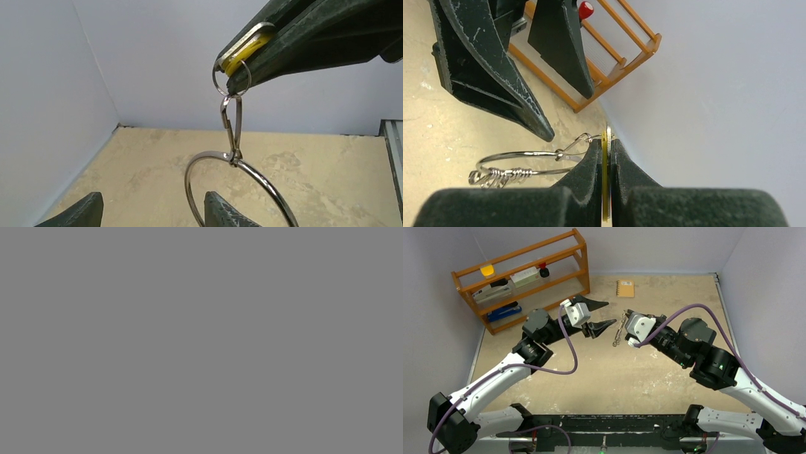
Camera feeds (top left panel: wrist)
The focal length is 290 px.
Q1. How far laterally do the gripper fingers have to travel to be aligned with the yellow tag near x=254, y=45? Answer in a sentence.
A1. The sideways correction needed to align the end effector with the yellow tag near x=254, y=45 is 42 mm right.

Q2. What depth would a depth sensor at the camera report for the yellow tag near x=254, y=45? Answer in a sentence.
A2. The yellow tag near x=254, y=45 appears at a camera distance of 114 mm.

